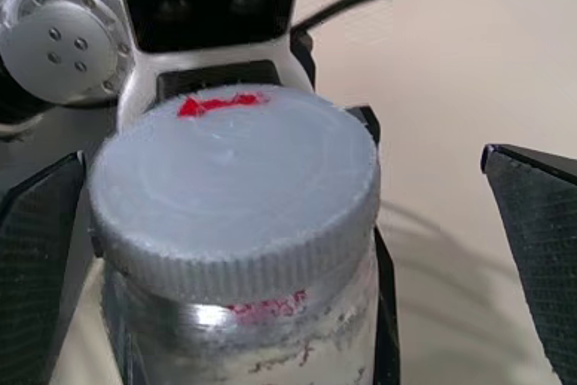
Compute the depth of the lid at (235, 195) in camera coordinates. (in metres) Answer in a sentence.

The distance from the camera to the lid at (235, 195) is 0.086 m.

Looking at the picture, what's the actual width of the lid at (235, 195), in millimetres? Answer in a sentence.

The true width of the lid at (235, 195) is 43 mm.

